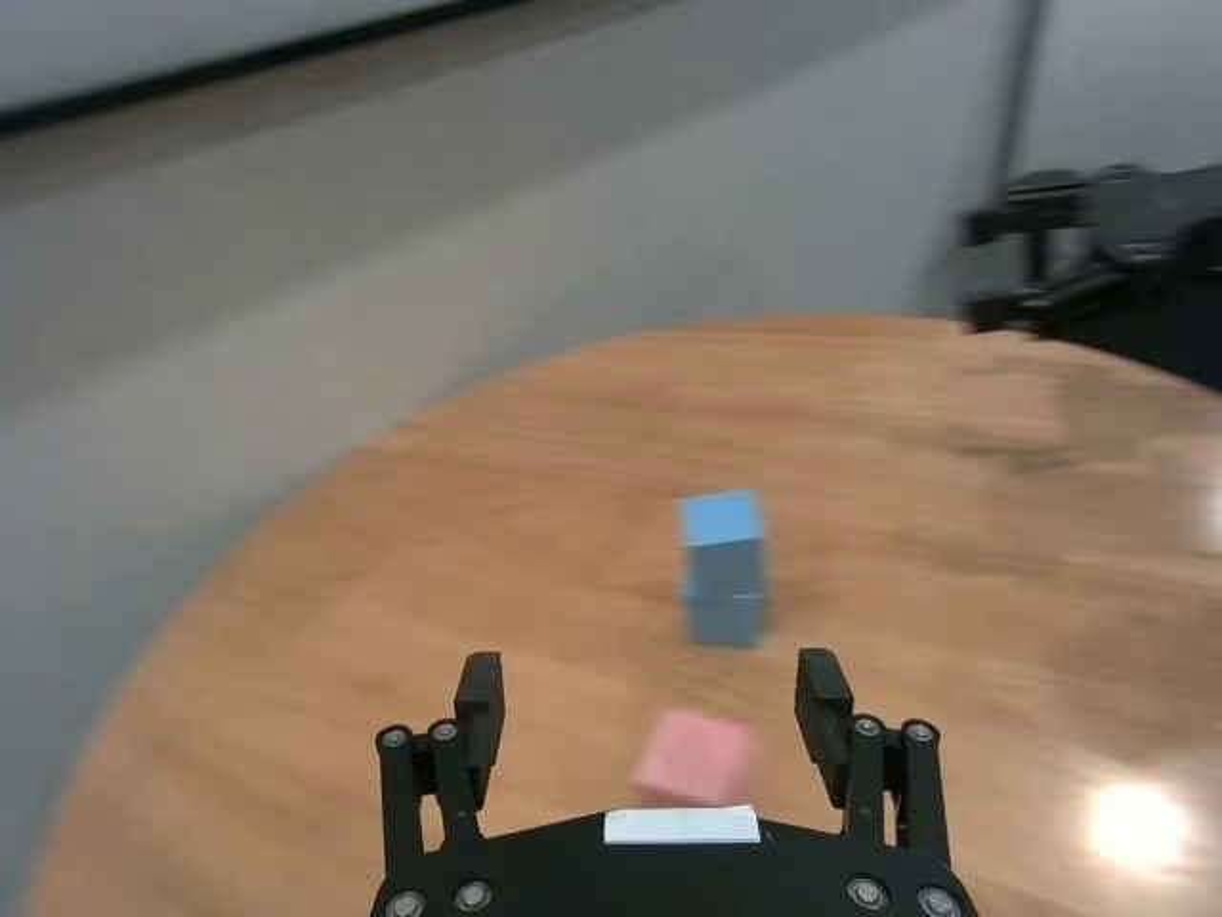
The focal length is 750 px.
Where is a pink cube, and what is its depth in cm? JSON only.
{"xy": [697, 755], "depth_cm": 24.4}
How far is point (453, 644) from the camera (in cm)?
35.2
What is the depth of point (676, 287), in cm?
74.0
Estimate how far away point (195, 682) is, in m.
0.365
